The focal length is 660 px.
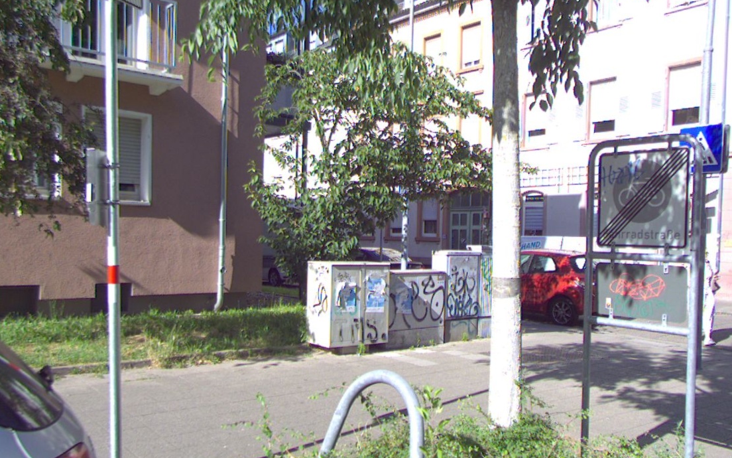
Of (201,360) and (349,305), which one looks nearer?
(201,360)

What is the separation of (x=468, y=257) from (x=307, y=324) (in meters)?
2.79

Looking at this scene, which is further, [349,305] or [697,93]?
[697,93]

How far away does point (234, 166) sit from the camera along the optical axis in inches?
450

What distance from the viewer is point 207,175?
1110cm

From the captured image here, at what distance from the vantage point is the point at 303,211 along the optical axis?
388 inches

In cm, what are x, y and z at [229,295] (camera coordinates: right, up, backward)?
(-244, -113, -1156)

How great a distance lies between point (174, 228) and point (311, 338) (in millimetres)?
3651

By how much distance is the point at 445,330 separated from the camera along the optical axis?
9.52m

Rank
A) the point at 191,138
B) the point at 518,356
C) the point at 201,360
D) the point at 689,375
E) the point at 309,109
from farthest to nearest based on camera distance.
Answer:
the point at 191,138, the point at 309,109, the point at 518,356, the point at 689,375, the point at 201,360

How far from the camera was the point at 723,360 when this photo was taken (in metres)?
9.13

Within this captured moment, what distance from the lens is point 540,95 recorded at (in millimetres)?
3802

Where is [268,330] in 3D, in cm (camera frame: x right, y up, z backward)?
(-134, -133, -892)

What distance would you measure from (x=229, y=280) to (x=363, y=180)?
299 cm

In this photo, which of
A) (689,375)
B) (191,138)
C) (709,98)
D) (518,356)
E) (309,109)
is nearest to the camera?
(689,375)

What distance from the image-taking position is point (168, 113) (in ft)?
35.0

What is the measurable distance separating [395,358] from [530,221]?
4.74 metres

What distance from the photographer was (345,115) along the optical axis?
31.8 ft

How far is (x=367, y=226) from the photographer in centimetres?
1009

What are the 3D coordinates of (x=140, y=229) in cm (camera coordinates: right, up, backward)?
(-358, -1, -1036)

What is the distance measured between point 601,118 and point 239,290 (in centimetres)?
1837

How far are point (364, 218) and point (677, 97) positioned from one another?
1547 cm

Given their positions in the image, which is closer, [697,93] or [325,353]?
[325,353]
